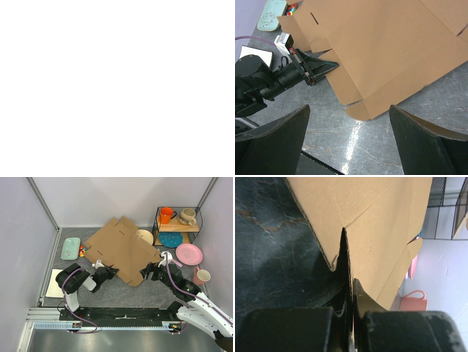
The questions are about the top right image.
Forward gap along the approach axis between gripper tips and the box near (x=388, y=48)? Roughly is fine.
Approximately 23 cm.
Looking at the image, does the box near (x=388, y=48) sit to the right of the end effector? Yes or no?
yes
